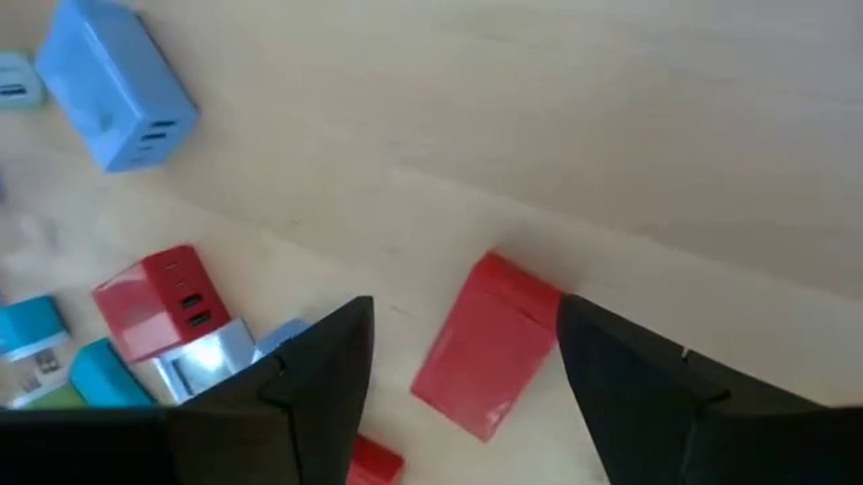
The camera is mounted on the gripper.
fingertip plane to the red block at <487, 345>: 3.0 cm
